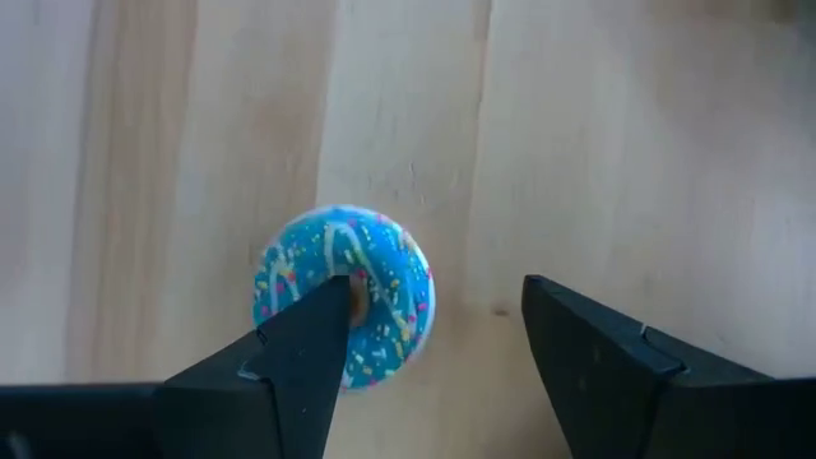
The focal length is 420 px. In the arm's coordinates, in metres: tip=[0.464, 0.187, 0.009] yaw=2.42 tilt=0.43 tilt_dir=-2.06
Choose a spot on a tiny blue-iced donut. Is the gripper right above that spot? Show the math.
Tiny blue-iced donut: at (393, 304)
Where the gripper would land: (446, 293)
Gap right in the picture ≈ -0.014 m
Gap up in the picture ≈ -0.002 m
Picture right, in the arm's axes = (cos(yaw), sin(yaw)) = (cos(2.42), sin(2.42)) = (-0.751, 0.661)
Picture up, in the arm's axes = (-sin(yaw), cos(yaw)) = (-0.661, -0.751)
Move = gap right × picture right + gap up × picture up = -0.014 × (-0.751, 0.661) + (-0.002) × (-0.661, -0.751) = (0.012, -0.008) m
Target = tip + move = (0.464, 0.187) + (0.012, -0.008) = (0.476, 0.179) m
Length of the move = √(0.012² + (-0.008)²) = 0.014 m
Lined up (within 0.02 m)? 0.014 < 0.02, so yes
